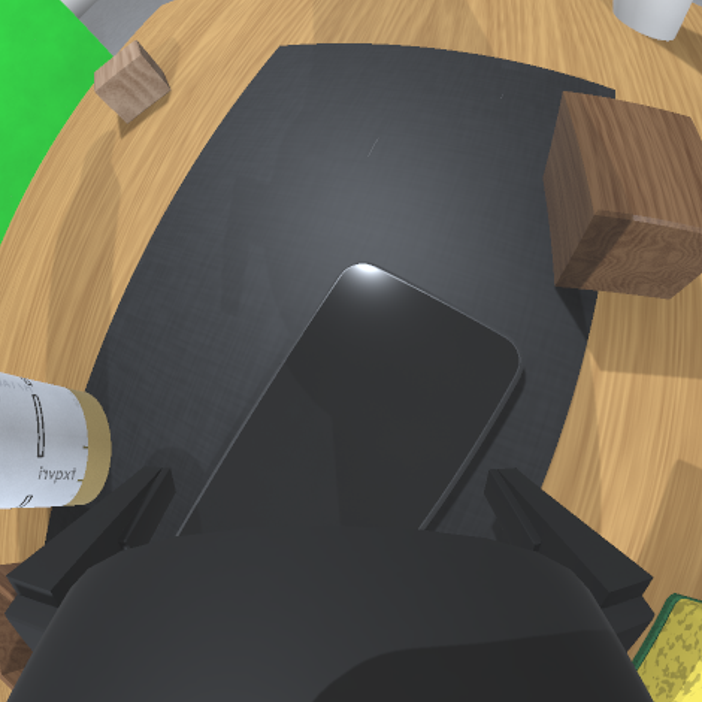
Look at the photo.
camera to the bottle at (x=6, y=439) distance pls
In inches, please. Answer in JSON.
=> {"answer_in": 4.1}
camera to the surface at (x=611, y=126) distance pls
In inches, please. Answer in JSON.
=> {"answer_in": 3.5}
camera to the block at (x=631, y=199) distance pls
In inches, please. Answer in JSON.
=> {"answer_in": 3.2}
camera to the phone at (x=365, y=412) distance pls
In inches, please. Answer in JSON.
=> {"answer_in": 5.0}
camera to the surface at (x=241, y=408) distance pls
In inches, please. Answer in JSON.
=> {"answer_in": 5.8}
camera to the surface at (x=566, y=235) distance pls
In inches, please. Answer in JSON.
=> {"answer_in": 4.4}
